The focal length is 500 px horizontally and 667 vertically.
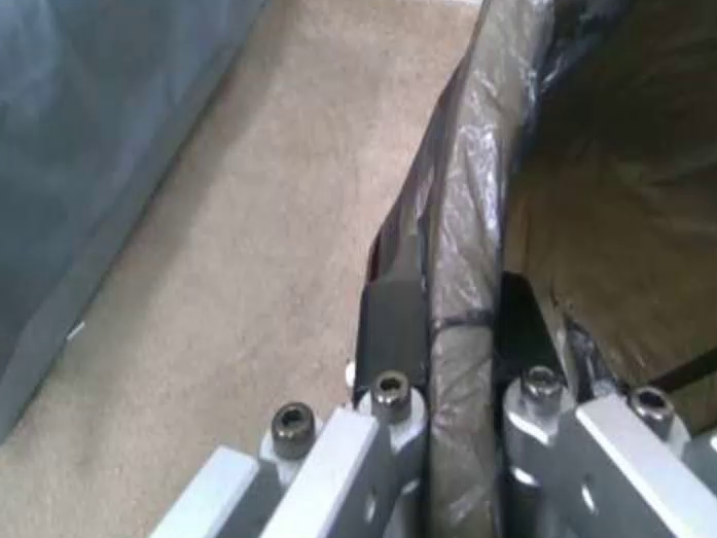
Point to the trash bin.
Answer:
[684, 185]

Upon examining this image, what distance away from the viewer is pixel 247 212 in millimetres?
700

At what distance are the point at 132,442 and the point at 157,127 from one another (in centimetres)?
26.8

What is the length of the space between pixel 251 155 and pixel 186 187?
96 mm

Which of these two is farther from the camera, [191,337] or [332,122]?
[332,122]

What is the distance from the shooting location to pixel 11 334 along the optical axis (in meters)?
0.462

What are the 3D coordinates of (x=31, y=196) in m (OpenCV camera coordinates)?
(-0.282, -0.047, 0.455)

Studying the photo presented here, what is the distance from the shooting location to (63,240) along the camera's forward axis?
50.0 cm

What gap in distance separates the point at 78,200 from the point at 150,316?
161 millimetres

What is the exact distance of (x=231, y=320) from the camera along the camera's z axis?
0.627 meters

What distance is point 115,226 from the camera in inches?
25.89

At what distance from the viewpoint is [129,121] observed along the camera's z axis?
21.93 inches

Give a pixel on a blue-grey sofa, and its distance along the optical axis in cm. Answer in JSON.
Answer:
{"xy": [36, 112], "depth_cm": 44.6}

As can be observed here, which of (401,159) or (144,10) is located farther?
(401,159)

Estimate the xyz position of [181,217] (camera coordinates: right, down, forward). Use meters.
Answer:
(-0.239, -0.053, 0.706)

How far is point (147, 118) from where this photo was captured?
1.917 ft

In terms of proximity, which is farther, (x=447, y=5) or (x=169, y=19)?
(x=447, y=5)

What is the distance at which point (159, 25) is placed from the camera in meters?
0.581

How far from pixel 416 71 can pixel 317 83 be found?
0.163 meters
